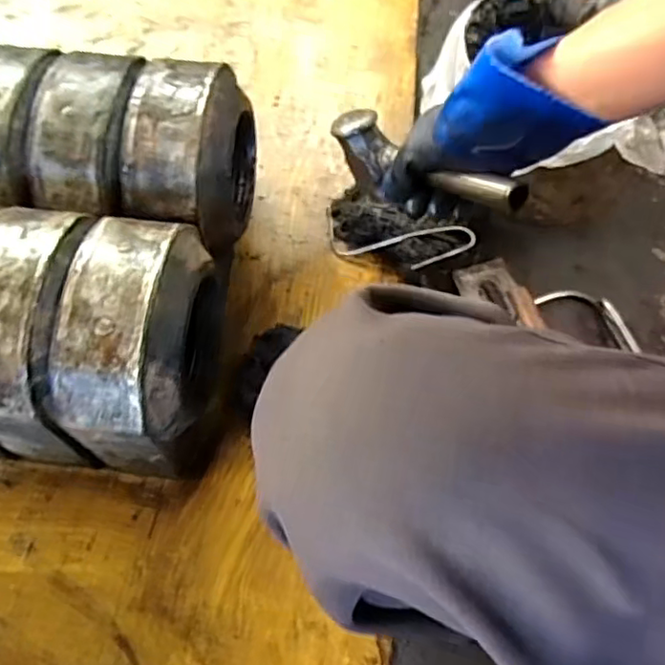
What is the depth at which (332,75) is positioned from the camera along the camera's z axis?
3.430ft

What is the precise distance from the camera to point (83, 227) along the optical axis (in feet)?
1.956

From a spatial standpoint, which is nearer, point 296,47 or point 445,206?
point 445,206

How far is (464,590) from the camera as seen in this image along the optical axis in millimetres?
224

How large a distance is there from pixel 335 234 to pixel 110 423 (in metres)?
0.433

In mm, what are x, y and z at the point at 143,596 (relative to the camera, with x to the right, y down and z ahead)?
(-197, 276, 650)

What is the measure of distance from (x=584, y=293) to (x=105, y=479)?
64.9 centimetres

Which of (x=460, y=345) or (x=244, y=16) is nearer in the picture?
(x=460, y=345)

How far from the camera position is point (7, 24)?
1.117 metres

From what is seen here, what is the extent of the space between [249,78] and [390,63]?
0.777 feet

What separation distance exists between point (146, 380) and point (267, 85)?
0.665m

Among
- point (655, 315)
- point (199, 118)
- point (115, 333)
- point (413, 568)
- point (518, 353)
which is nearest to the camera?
point (413, 568)

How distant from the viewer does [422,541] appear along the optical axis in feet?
0.715

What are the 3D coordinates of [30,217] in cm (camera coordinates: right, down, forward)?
(-29.0, -11.0, 59.7)

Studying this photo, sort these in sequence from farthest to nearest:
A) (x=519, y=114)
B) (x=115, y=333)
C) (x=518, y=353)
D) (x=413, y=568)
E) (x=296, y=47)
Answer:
(x=296, y=47)
(x=115, y=333)
(x=519, y=114)
(x=518, y=353)
(x=413, y=568)

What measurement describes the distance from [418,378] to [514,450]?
1.68 inches

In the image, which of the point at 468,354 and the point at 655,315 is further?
the point at 655,315

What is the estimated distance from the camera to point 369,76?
103.0 cm

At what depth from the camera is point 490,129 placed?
468 mm

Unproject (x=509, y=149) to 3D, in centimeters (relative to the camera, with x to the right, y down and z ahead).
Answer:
(13.6, -14.0, 47.7)

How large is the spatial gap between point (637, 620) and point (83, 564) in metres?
0.584

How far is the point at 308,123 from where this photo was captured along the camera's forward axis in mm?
976

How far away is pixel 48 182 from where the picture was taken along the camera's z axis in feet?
2.139
